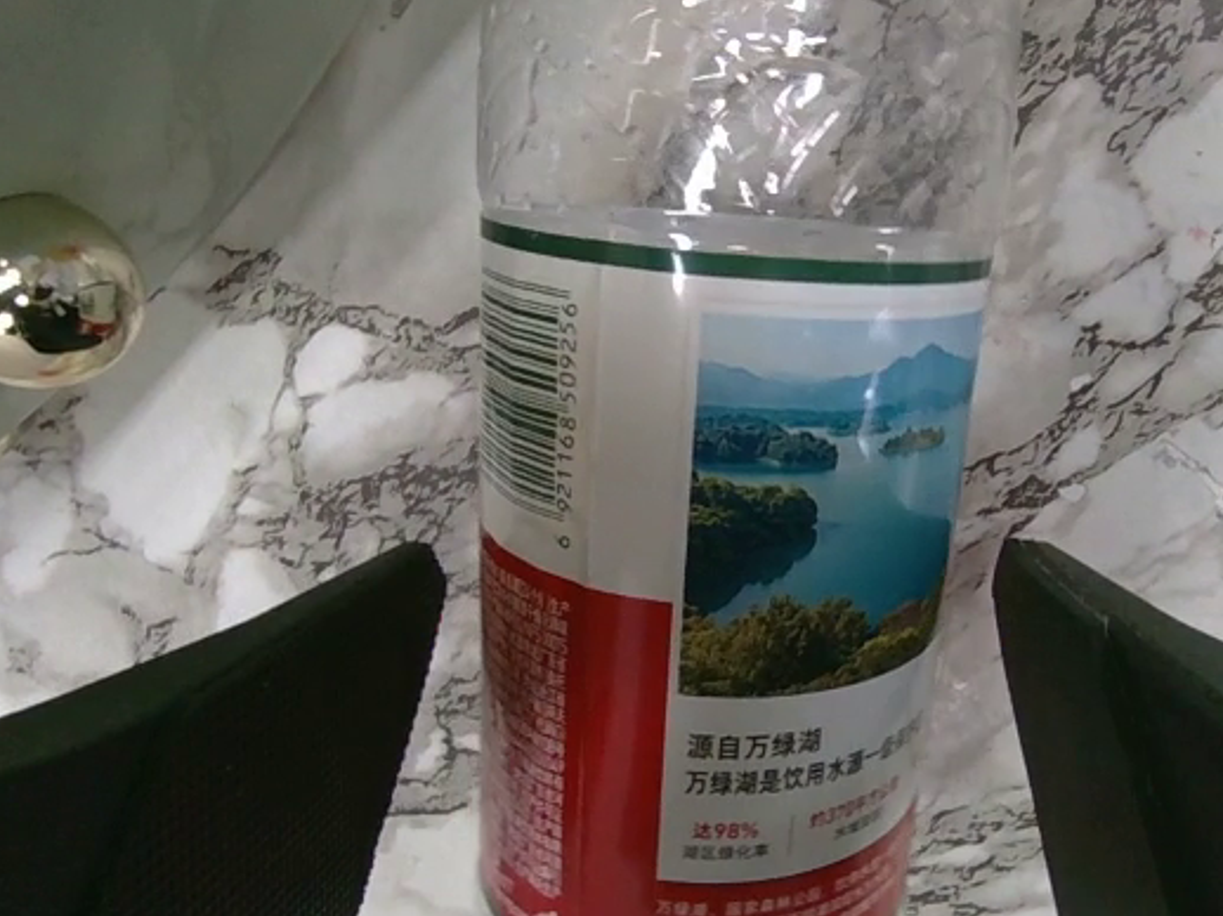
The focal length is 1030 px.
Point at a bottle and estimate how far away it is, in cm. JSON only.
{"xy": [751, 17], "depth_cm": 15.3}
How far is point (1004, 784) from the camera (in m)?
0.177
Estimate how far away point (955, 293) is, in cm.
10.7
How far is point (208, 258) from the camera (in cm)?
18.2
